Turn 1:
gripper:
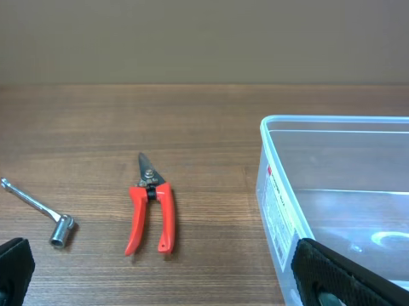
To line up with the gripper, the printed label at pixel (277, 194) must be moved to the left in this image.
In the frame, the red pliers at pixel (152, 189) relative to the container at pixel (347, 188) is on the left.
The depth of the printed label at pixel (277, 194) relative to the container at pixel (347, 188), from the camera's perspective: closer.
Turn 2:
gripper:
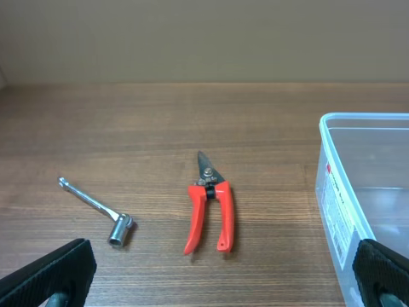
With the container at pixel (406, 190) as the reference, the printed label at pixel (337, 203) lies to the left in the picture.
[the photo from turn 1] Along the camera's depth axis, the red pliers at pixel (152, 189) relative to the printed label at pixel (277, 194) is farther.
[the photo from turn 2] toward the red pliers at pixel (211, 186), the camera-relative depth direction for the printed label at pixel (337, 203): farther
